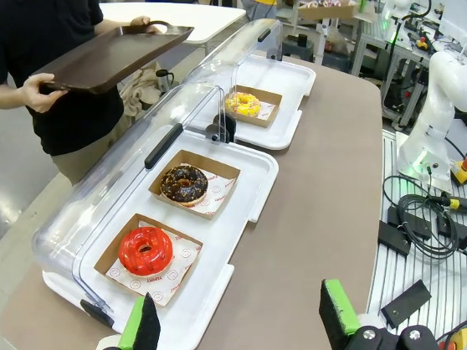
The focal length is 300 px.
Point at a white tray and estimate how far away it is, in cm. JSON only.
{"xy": [187, 314], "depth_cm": 45.6}
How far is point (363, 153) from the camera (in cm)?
69.8
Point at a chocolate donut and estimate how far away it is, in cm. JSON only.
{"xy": [183, 184], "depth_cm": 58.9}
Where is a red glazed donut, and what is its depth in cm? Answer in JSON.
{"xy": [145, 253], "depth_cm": 48.7}
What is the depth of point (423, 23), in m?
2.007
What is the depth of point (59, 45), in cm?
64.8
